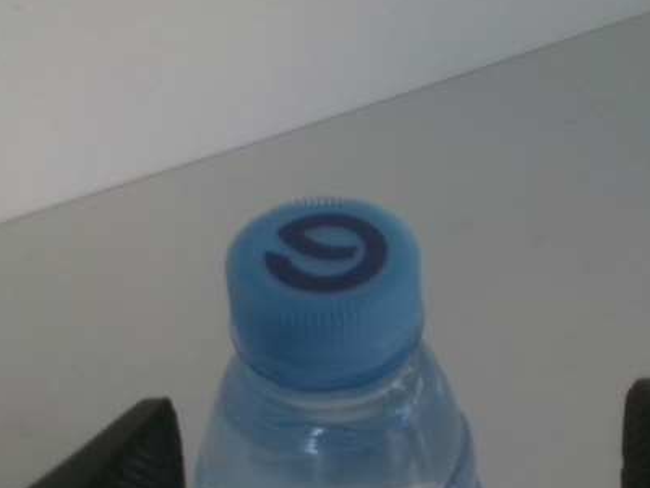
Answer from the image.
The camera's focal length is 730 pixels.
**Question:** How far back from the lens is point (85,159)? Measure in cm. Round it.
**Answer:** 42 cm

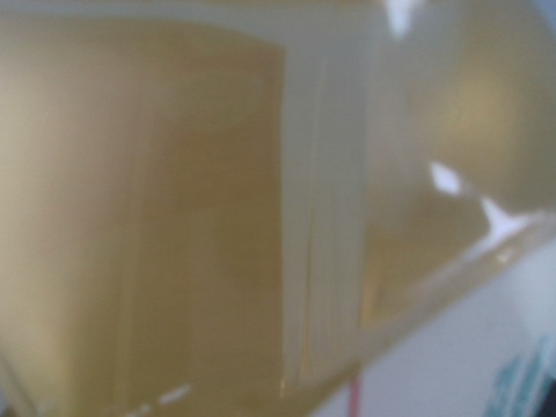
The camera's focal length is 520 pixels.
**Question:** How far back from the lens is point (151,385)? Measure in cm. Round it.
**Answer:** 11 cm

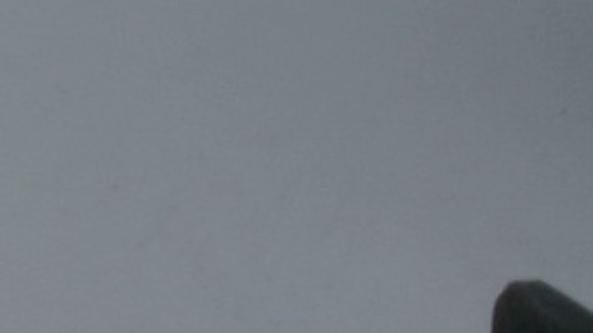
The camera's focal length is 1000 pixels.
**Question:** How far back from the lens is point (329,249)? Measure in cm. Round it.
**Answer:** 47 cm

